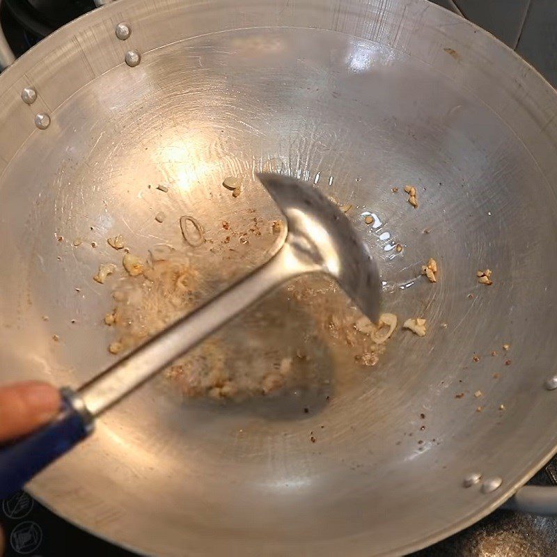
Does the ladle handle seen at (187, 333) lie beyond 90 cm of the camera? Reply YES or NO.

NO

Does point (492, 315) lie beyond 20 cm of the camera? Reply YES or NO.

YES

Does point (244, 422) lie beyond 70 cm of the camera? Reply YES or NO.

NO

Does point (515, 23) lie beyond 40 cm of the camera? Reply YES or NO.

YES

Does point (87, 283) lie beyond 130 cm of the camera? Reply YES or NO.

NO

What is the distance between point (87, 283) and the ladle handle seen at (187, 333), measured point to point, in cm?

12.9 cm

